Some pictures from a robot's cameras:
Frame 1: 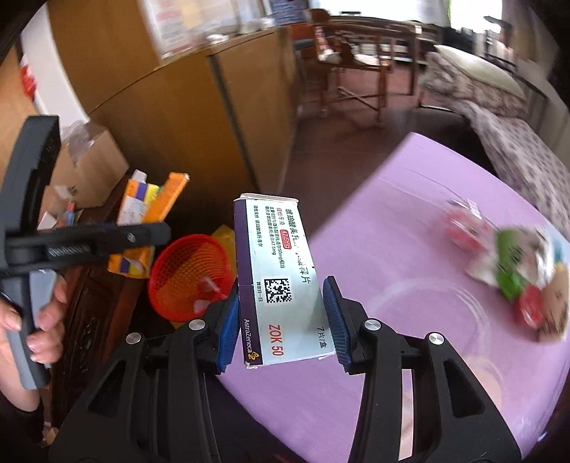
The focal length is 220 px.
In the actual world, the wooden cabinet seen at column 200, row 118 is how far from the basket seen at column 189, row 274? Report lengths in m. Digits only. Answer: 0.417
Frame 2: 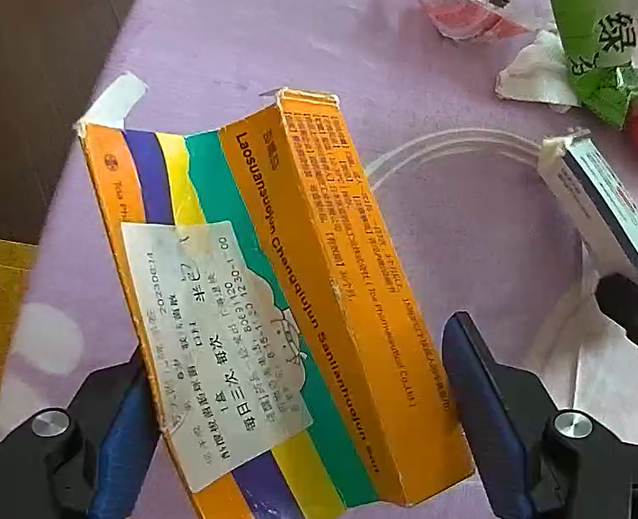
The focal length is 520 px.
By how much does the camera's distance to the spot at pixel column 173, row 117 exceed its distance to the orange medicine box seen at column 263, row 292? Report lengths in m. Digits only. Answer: 0.076
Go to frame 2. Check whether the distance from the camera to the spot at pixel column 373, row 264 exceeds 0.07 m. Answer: Yes
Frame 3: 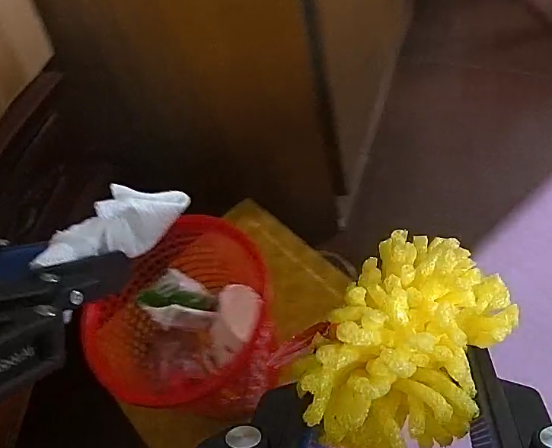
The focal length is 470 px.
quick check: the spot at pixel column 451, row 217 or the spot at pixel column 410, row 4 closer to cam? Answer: spot at pixel column 451, row 217
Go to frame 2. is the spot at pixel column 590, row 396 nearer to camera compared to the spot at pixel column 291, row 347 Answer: No
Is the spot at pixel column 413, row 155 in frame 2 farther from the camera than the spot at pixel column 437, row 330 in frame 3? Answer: Yes
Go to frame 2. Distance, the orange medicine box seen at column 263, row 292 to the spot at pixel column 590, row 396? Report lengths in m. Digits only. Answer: 0.166
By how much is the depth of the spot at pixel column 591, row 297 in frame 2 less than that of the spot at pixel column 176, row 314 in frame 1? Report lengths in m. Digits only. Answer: 0.242
